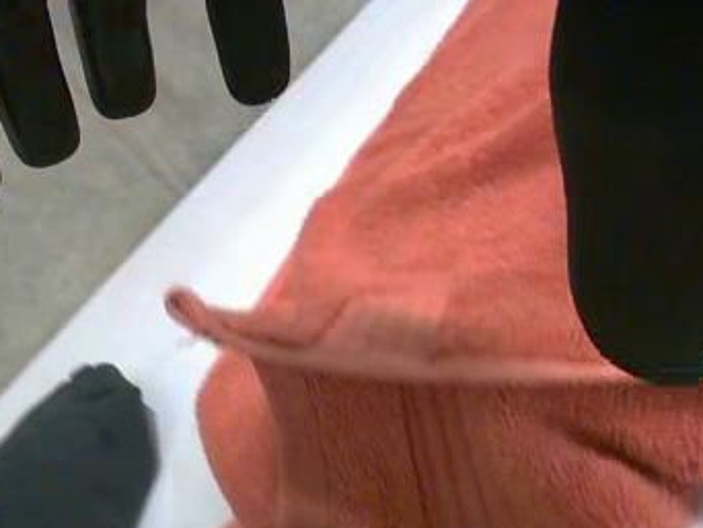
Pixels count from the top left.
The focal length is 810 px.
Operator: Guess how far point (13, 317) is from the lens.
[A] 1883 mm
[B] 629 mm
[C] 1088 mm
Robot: B
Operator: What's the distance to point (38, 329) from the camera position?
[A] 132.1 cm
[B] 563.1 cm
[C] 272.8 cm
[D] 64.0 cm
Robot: D
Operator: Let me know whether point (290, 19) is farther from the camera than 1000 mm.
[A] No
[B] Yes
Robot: A
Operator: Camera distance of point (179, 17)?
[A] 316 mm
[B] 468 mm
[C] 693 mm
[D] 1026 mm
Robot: C
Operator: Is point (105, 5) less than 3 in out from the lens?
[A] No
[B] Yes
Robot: A
